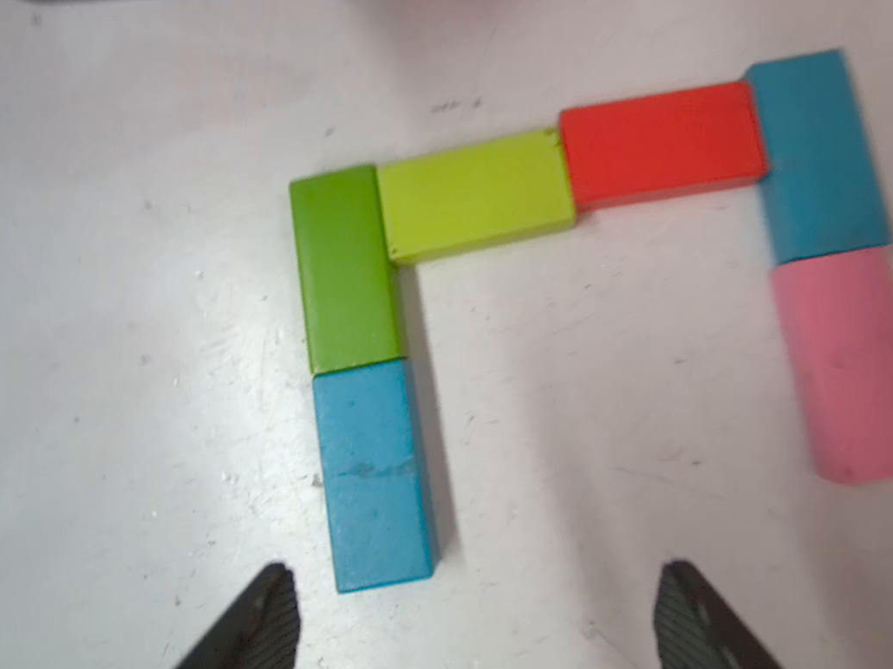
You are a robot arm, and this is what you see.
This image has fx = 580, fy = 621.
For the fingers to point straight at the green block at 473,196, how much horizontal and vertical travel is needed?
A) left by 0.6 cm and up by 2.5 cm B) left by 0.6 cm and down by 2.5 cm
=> A) left by 0.6 cm and up by 2.5 cm
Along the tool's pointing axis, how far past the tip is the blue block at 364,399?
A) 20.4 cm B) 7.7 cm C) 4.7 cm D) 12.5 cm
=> B) 7.7 cm
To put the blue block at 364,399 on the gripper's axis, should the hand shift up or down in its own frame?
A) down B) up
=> A) down
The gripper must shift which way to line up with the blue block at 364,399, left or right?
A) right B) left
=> B) left
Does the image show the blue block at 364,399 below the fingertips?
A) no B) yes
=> A) no
